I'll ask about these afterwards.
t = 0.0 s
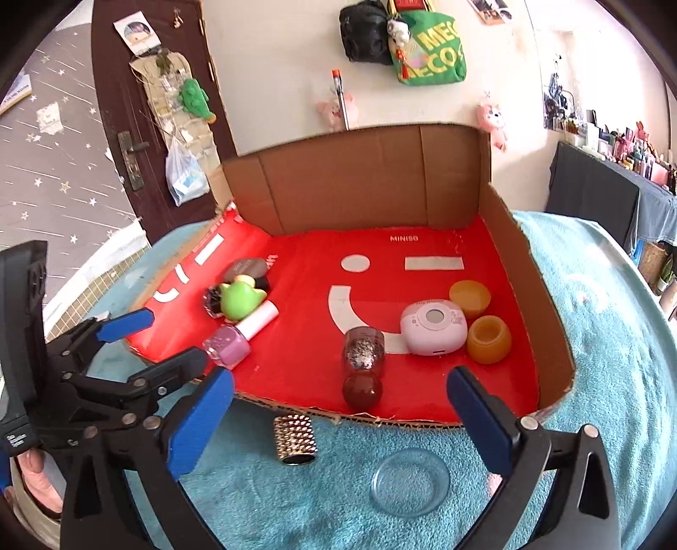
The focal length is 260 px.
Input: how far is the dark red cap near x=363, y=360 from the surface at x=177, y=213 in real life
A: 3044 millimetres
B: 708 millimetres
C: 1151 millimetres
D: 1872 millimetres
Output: C
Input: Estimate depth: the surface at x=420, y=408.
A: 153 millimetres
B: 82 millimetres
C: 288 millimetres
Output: A
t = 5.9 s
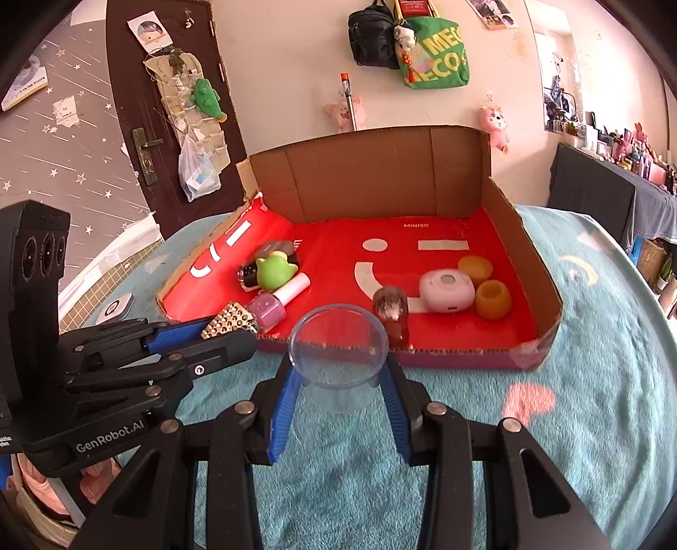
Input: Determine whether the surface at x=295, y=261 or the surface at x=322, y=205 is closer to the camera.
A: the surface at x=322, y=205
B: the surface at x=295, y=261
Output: B
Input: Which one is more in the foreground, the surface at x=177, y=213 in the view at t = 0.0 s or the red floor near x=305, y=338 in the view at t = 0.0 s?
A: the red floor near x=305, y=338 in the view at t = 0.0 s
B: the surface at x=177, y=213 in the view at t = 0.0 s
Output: A
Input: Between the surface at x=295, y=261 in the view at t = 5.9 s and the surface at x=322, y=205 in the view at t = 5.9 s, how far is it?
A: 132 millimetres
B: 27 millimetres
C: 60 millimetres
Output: A
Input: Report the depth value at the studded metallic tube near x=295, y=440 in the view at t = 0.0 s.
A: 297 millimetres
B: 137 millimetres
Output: B
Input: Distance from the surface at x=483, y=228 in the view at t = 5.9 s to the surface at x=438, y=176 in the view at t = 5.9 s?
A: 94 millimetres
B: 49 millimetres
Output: A
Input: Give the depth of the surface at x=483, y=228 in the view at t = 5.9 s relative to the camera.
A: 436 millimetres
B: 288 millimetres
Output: B
